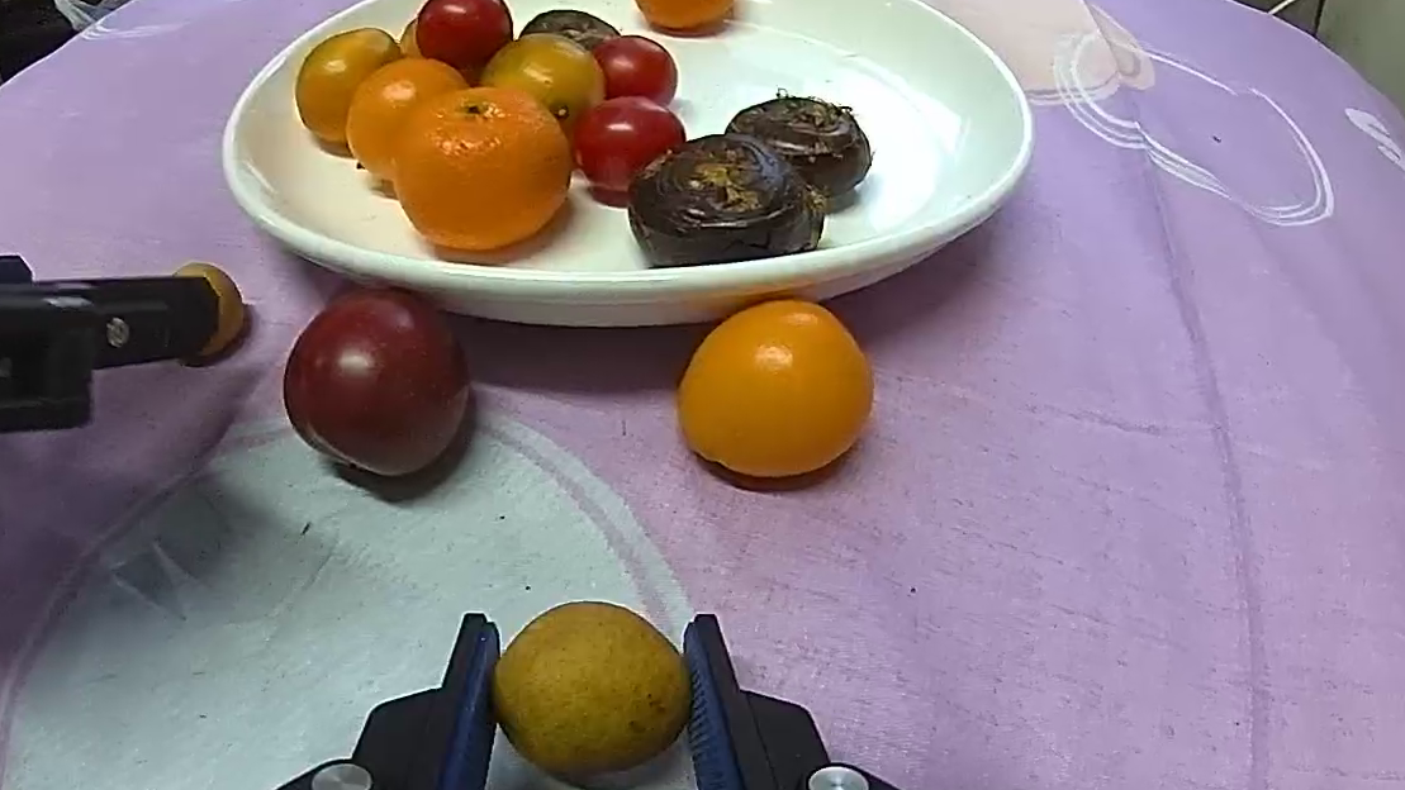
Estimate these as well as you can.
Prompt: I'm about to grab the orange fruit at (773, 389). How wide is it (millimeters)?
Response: The orange fruit at (773, 389): about 39 millimeters.

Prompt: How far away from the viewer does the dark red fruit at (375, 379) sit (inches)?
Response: 5.7 inches.

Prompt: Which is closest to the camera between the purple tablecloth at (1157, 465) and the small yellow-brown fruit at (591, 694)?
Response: That's the small yellow-brown fruit.

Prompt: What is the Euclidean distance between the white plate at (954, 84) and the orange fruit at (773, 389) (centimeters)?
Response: Somewhere around 17.0 centimeters.

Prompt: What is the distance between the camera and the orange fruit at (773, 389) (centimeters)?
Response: 14.2 centimeters.

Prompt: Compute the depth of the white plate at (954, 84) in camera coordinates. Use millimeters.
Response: Looks like 229 millimeters.

